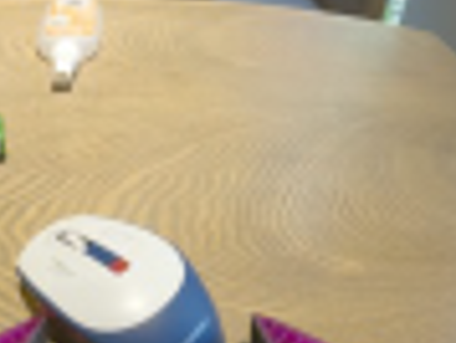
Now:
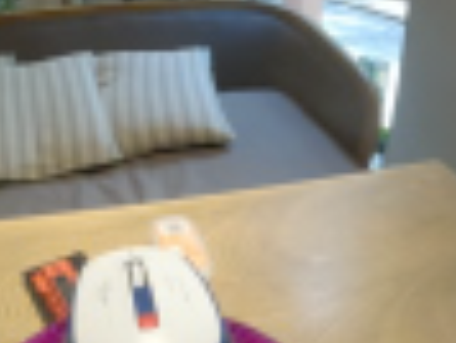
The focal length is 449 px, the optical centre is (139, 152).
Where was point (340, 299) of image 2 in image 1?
[257, 106]
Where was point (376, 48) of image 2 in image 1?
out of view
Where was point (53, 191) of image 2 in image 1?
hidden
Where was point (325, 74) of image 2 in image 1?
out of view
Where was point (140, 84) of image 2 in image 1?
out of view
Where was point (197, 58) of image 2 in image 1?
out of view
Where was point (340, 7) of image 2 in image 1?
out of view
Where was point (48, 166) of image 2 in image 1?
out of view
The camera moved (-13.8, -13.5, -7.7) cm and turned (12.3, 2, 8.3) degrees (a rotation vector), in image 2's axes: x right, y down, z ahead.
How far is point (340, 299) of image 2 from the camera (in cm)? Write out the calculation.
In image 1: (257, 106)
Lens distortion: too large to triangulate
Estimated depth ≈ 44.2 cm
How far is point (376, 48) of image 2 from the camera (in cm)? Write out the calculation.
In image 1: out of view, so can't triangulate
Estimated depth ≈ 161.7 cm
